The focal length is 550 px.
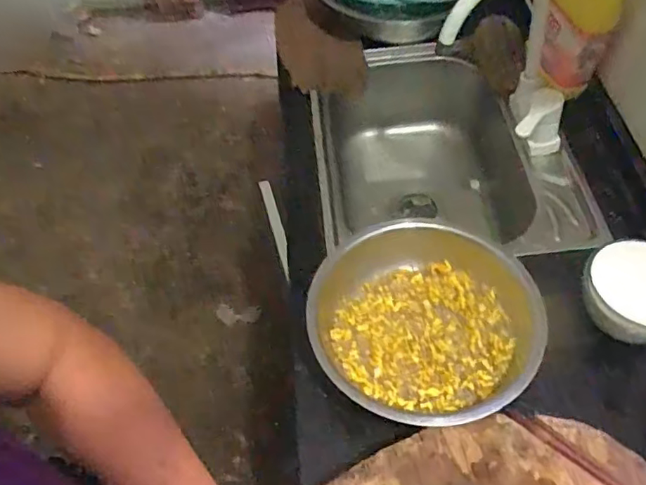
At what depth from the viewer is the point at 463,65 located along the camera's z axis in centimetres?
104.6

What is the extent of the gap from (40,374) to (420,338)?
1.496 feet

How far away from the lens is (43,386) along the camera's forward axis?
35.3 centimetres

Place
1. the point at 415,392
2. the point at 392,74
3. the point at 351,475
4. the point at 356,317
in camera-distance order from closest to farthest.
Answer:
the point at 351,475
the point at 415,392
the point at 356,317
the point at 392,74

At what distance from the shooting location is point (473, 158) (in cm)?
123.1

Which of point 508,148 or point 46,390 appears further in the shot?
point 508,148

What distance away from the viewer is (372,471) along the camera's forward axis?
0.546 metres

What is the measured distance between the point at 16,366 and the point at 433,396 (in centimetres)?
45.3

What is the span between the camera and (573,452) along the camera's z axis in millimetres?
546

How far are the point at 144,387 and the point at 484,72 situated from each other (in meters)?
0.888

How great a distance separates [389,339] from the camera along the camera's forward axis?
0.687 m

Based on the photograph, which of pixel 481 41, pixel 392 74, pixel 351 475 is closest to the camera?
pixel 351 475

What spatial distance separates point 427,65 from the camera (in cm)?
106.4

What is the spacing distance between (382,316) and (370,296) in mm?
36

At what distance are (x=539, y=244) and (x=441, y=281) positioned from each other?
186mm

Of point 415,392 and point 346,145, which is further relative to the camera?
point 346,145

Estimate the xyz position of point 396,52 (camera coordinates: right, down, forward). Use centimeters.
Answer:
(14.1, -36.1, 104.9)

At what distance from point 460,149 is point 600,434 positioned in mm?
779

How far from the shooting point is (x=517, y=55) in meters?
1.000

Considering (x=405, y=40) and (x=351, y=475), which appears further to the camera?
(x=405, y=40)

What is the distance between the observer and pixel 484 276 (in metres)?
0.753

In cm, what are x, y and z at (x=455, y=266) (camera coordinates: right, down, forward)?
(18.6, 3.3, 76.1)

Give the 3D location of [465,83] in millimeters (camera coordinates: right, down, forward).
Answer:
(281, -311, 1078)
